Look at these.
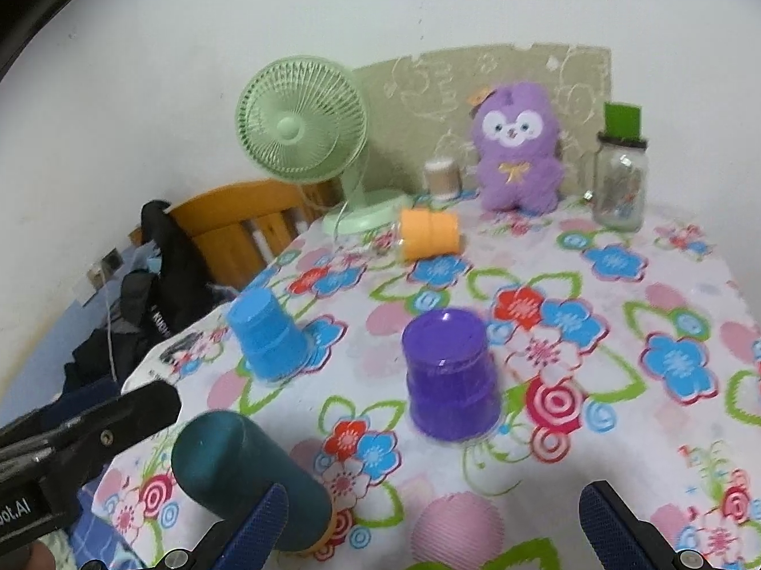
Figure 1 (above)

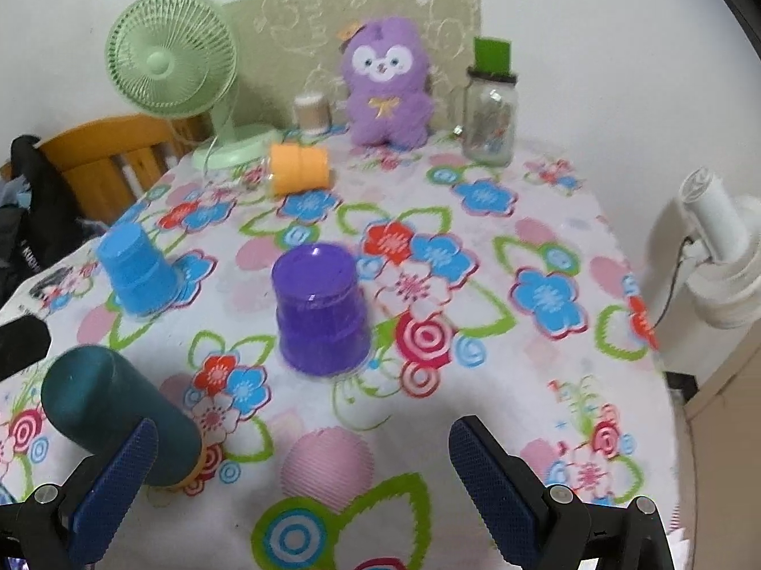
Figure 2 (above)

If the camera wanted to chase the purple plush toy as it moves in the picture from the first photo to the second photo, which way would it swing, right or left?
Left.

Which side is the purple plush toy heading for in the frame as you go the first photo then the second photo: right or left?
Left.

